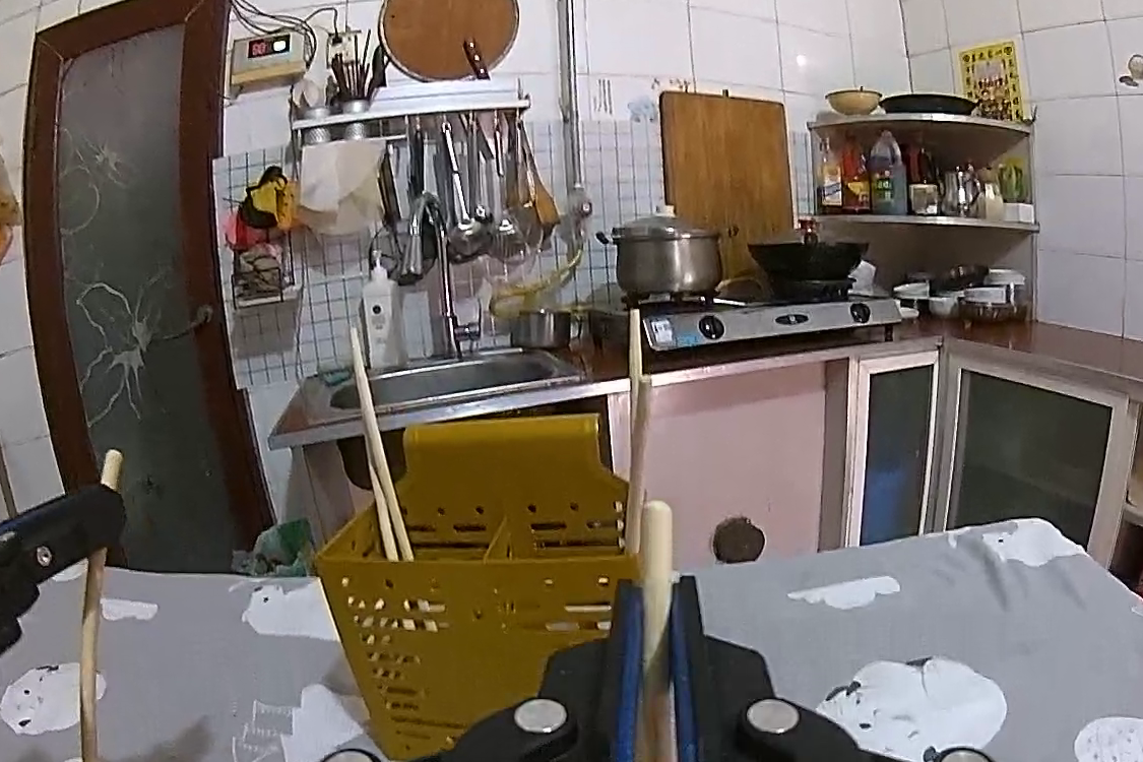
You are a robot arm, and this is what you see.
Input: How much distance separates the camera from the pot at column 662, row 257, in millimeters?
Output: 1320 mm
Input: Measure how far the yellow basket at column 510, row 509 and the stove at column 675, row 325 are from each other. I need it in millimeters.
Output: 958 mm
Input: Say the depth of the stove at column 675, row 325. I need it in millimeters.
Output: 1238 mm
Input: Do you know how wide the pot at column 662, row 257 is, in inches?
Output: 9.0 in
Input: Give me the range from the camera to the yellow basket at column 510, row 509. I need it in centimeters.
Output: 32.1 cm
